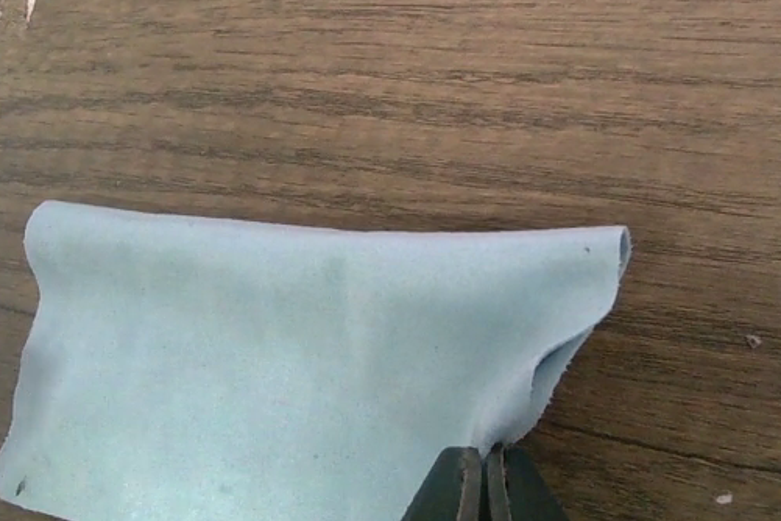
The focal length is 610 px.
**Question:** Relative to my fingertips, how far to the side is the cloth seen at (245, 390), in mm?
**Answer:** Something like 49 millimeters left.

**Question:** How far must the jaws travel forward to reach the level of the cloth, in mm?
**Answer:** 31 millimeters in the pointing direction.

